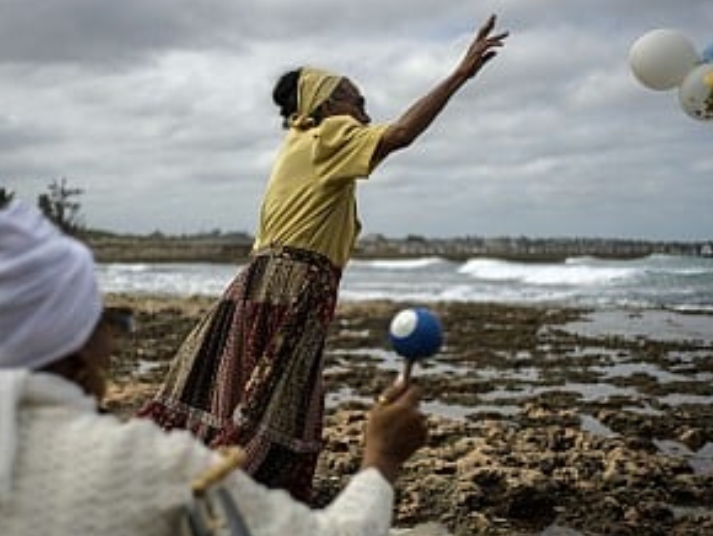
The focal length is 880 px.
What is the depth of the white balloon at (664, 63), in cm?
421.9
